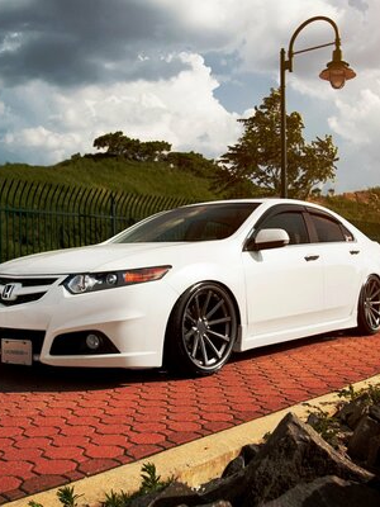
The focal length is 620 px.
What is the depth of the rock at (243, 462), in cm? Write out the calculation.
Endpoints: (256, 443), (225, 478)
Real span: about 22.6 cm
Apparent span = sqrt((256 - 225)^2 + (478 - 443)^2) = 47 px
Depth = focal length * real span / apparent span = 620 * 22.6 / 47 = 298.1 cm
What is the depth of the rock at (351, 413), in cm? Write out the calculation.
Endpoints: (368, 399), (345, 426)
Real span: about 21.7 cm
Apparent span = sqrt((368 - 345)^2 + (426 - 399)^2) = 35 px
Depth = focal length * real span / apparent span = 620 * 21.7 / 35 = 384.4 cm
